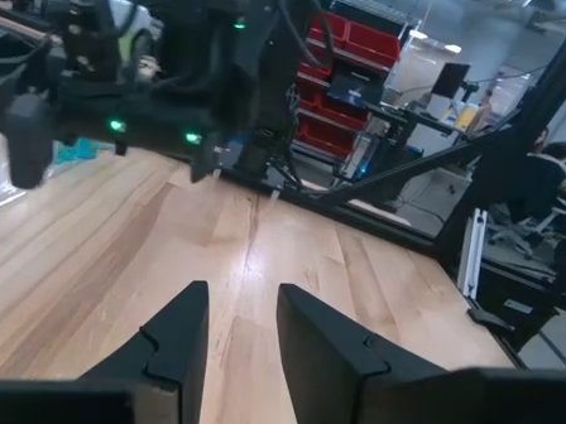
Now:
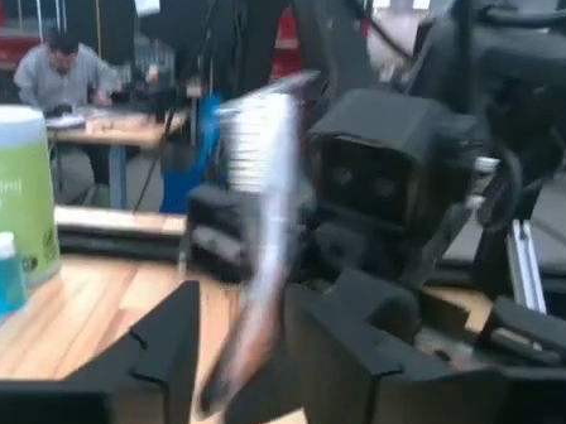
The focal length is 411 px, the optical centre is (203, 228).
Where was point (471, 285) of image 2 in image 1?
[430, 252]
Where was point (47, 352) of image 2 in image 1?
[117, 189]
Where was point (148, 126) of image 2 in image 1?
hidden
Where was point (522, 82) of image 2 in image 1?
moved
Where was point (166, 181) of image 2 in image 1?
hidden
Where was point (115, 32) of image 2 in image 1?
out of view
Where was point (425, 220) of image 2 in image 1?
moved
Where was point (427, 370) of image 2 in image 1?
on the gripper
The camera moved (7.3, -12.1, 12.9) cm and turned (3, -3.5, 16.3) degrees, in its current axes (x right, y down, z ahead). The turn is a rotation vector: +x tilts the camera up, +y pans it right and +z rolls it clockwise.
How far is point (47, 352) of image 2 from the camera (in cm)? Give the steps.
Same point in image 1: (117, 189)
Lens distortion: small
Corrected for the turn = (117, 189) rotated by (-3, 3.5, -16.3) degrees = (138, 232)
Parallax in y = 232 - 352 = -120 px
Pixels from centre = 232 - 228 = 4 px
Depth = (focal length × move down - pixels from centre × move ahead) / parallax = (411 × (-12.1) - 4 × 12.9) / (-120) = (-4973.1 - 51.6) / (-120) = -5024.7 / (-120) = 41.9 cm
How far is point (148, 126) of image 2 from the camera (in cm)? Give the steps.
Same point in image 1: hidden, so can't triangulate
Depth ≈ 198.1 cm
